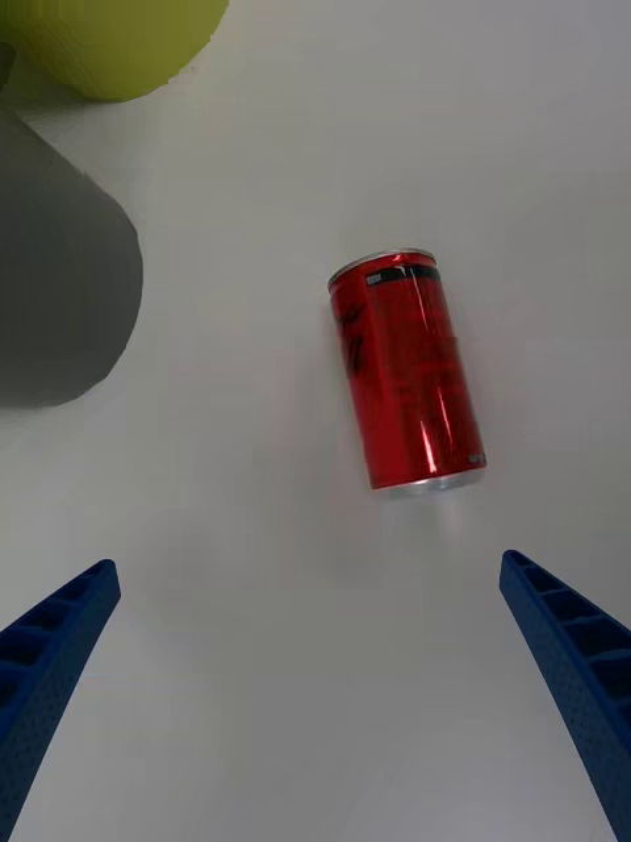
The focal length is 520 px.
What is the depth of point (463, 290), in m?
0.257
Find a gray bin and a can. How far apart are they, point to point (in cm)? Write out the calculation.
Gray bin: at (54, 290), depth ≈ 25.7 cm
Can: at (405, 372), depth ≈ 21.8 cm
Gap across the image ≈ 17.4 cm
Depth gap = 25.7 − 21.8 = 3.9 cm
Total distance = √(gap across the image² + depth gap²) = √(17.4² + 3.9²) = 17.8 cm
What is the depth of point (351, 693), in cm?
26.3
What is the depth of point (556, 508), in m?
0.237
